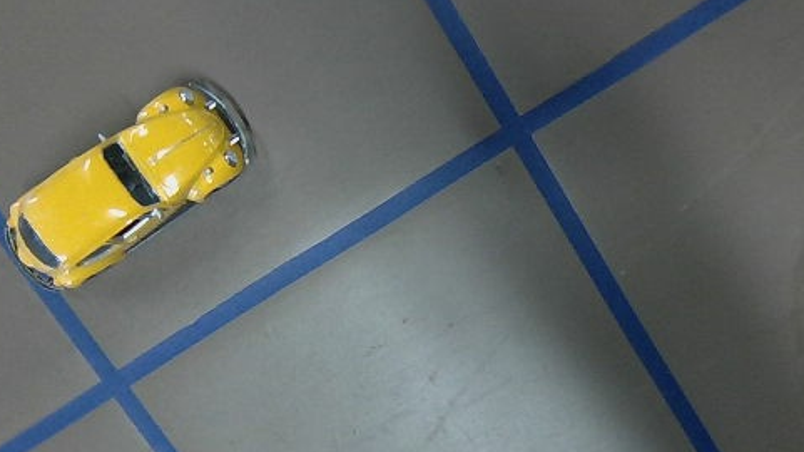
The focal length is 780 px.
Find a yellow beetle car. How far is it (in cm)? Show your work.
Position in the image: (79, 220)
Edge pixels: (20, 262), (238, 107)
Apparent size = √((238 − 20)² + (262 − 107)²) = 267 px
Physical size ≈ 12.4 cm
Distance from the camera = focal length × physical size / apparent size = 780 × 12.4 / 267 = 36.2 cm
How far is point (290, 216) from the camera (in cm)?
38.1
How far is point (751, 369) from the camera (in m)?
0.398
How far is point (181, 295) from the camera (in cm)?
38.9
